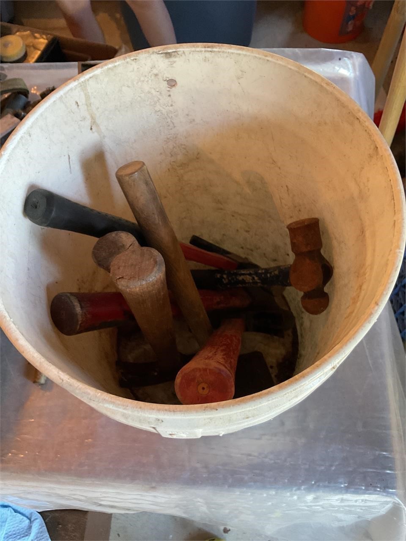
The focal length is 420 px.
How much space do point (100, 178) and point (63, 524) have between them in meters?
0.73

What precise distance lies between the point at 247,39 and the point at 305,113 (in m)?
0.95

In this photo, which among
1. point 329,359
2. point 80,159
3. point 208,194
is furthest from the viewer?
point 208,194

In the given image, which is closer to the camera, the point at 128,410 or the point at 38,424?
the point at 128,410

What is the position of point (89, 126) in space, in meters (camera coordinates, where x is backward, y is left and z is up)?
(-0.54, 0.15, 0.19)

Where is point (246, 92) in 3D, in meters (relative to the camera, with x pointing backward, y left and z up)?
(-0.54, -0.06, 0.23)

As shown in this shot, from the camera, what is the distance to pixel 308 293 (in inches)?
21.8

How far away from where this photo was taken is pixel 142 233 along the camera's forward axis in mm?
568

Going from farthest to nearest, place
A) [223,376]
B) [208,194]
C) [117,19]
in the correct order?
[117,19], [208,194], [223,376]

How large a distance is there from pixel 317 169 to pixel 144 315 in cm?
29

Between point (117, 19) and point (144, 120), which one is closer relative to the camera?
point (144, 120)

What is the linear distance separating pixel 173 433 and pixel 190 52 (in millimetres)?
431

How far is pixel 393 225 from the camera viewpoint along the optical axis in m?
0.39

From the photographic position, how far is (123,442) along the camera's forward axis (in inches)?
23.4

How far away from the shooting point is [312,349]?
1.83 feet

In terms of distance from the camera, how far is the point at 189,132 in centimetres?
61

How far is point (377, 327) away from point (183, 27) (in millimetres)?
962

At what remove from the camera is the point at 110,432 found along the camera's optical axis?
600 millimetres

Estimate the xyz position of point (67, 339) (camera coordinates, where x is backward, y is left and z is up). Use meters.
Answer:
(-0.51, 0.16, -0.08)

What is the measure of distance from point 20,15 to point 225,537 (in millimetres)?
1835

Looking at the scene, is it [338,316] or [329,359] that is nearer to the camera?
[329,359]

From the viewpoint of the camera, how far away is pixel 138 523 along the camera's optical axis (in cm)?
85

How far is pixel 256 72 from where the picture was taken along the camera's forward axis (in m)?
0.51
